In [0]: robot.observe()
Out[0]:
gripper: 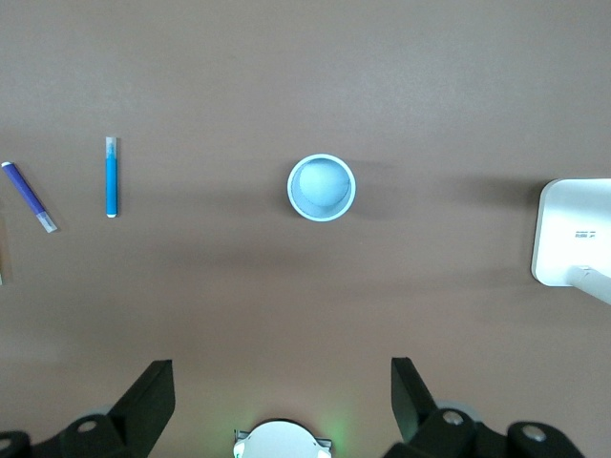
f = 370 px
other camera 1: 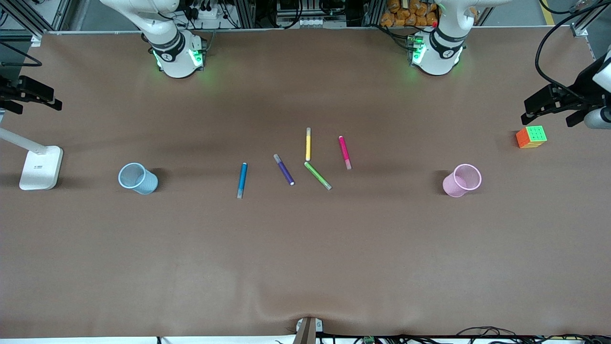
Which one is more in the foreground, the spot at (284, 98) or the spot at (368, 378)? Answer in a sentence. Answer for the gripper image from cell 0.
For the spot at (284, 98) versus the spot at (368, 378), closer to the camera is the spot at (284, 98).
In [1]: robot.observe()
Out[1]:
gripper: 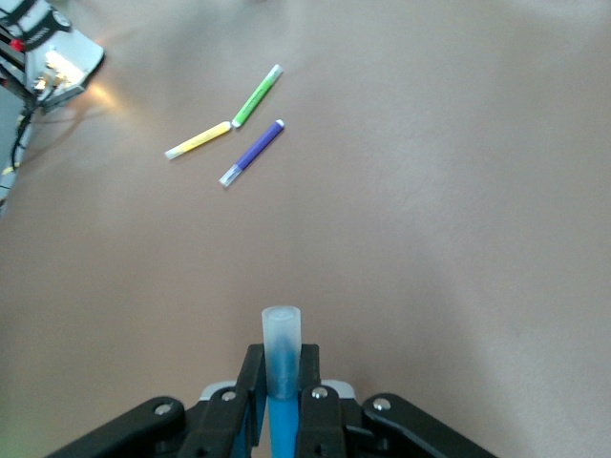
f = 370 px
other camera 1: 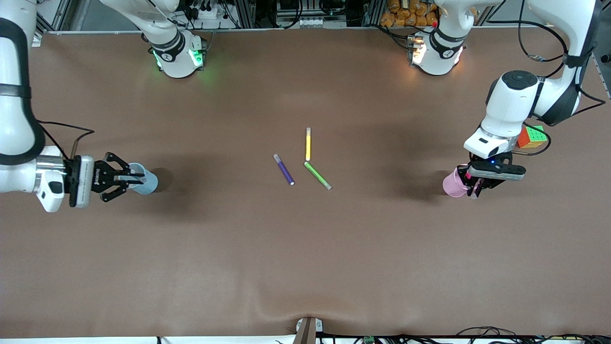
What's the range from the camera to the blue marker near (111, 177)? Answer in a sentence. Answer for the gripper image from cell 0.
The distance from the camera to the blue marker near (111, 177) is 23.5 in.
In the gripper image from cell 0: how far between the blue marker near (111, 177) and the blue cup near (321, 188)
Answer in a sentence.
From the blue marker near (111, 177) to the blue cup near (321, 188) it is 13.5 in.
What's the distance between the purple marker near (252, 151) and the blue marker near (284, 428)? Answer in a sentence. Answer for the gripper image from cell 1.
distance from the purple marker near (252, 151) to the blue marker near (284, 428) is roughly 18.2 in
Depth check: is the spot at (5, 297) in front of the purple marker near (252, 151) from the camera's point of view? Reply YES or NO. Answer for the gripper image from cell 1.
NO.
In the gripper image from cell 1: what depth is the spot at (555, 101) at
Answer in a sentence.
The spot at (555, 101) lies at roughly 16.1 in from the camera.
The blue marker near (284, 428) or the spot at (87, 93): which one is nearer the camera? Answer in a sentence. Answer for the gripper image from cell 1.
Between the spot at (87, 93) and the blue marker near (284, 428), the nearer to the camera turns out to be the blue marker near (284, 428).
